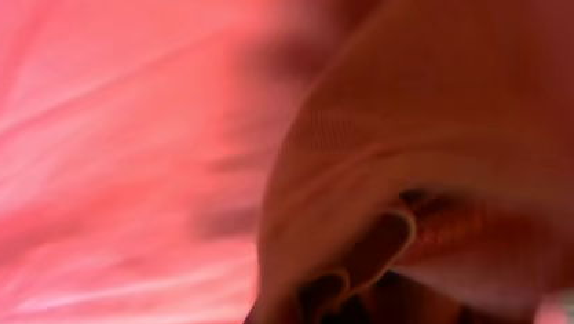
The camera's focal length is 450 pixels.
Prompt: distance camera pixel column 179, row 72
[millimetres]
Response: 143 millimetres.

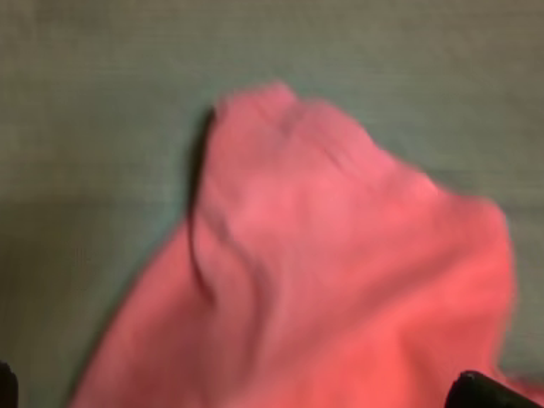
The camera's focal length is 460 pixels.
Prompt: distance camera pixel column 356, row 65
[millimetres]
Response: 254 millimetres.

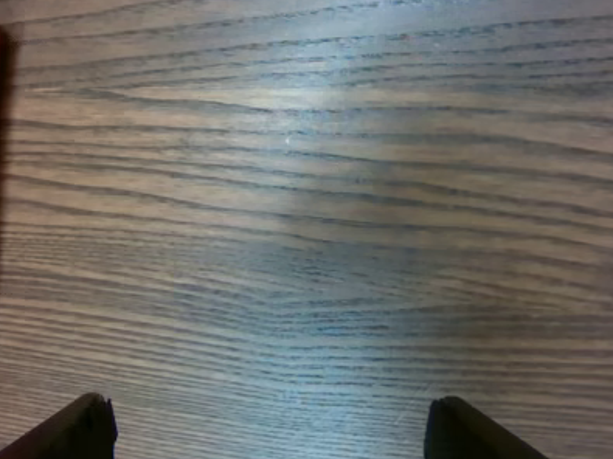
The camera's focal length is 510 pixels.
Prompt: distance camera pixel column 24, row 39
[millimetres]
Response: 173 millimetres.

